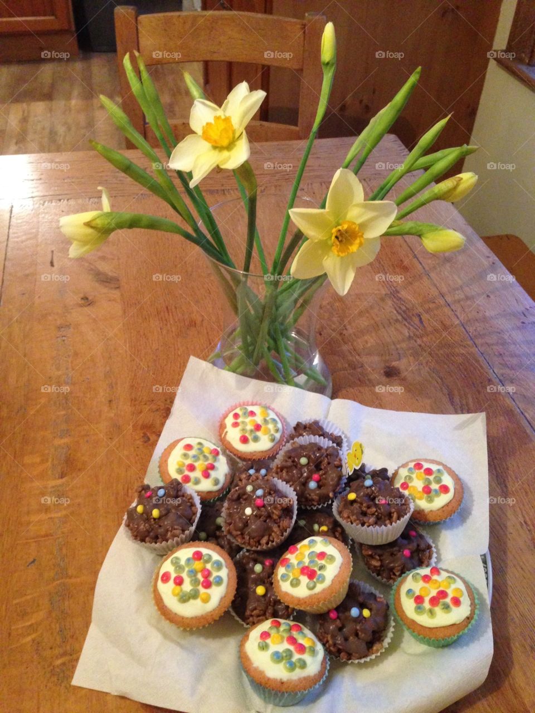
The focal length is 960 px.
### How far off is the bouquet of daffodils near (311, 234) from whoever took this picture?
25.9 in.

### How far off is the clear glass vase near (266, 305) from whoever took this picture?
30.5 in.

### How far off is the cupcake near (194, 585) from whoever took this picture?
28.4 in.

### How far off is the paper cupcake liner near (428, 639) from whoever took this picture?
27.5 in.

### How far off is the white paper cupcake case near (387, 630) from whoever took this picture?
28.2 in.

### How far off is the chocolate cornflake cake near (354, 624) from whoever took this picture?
28.0 in.

